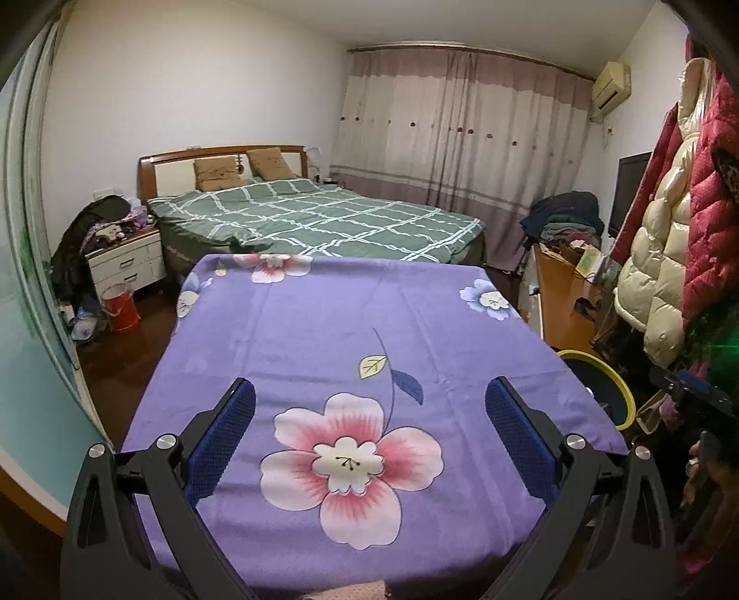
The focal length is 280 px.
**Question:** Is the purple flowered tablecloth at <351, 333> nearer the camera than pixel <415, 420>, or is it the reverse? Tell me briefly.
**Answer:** pixel <415, 420>

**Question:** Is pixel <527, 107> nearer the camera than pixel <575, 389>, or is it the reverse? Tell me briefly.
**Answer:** pixel <575, 389>

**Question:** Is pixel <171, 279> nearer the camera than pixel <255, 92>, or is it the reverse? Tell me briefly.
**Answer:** pixel <171, 279>

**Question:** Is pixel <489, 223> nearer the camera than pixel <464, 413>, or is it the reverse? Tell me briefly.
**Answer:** pixel <464, 413>

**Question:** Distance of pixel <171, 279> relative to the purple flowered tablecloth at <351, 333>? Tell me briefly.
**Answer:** Around 191.4 centimeters.

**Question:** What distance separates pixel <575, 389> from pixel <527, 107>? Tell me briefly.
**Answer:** Around 318.6 centimeters, point to point.

